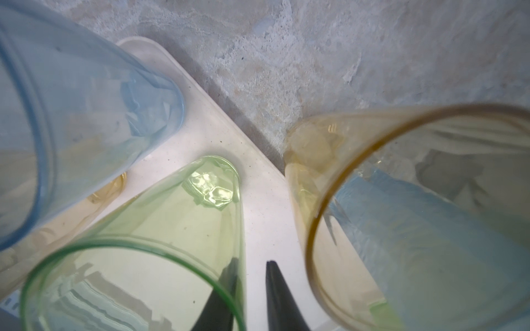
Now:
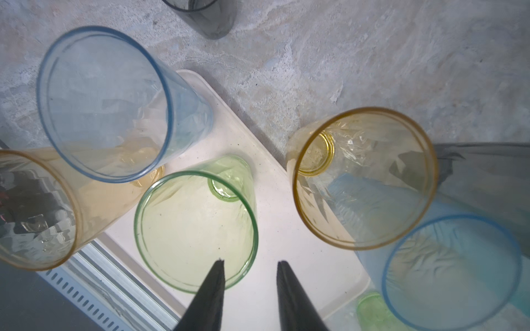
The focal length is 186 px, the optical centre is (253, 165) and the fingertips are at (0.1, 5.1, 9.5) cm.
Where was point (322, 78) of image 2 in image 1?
[333, 48]
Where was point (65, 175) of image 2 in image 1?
out of view
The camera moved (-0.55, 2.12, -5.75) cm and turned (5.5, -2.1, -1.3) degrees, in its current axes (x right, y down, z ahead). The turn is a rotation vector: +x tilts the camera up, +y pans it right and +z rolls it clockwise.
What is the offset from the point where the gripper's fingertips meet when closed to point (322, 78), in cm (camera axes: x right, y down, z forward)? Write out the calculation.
In image 1: (333, 48)
Lens distortion: small
Without the rotation = (333, 48) rotated by (-5.5, 2.1, 1.3) degrees = (339, 72)
Shift in x = 339 - 322 = 17 px
Pixels from centre = 339 - 253 = 86 px
Depth = (focal length * move right - pixels from centre * move ahead) / shift = (186 * (-0.55) - 86 * (-5.75)) / 17 = (-102.3 - (-494.5)) / 17 = 392.2 / 17 = 23.1 cm
Right of the camera ~ 8.6 cm
Down from the camera ~ -10.1 cm
From the fingertips = (right, down, depth) - fingertips = (8.6, -10.1, 23.1) - (0.1, 5.1, 9.5) = (8.5, -15.2, 13.6) cm
Would the fingertips close on that exact spot? no
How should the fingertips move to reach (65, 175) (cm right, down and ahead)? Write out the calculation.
In image 1: out of view, so can't triangulate
Estimated depth ~ 12.6 cm
Right of the camera = (x - centre x) * depth / focal length = (65 - 253) * 12.6 / 186 = -12.7 cm
Down from the camera = (y - centre y) * depth / focal length = (175 - 165) * 12.6 / 186 = 0.7 cm
From the fingertips = (right, down, depth) - fingertips = (-12.7, 0.7, 12.6) - (0.1, 5.1, 9.5) = (-12.8, -4.4, 3.1) cm
Would the fingertips close on that exact spot? no
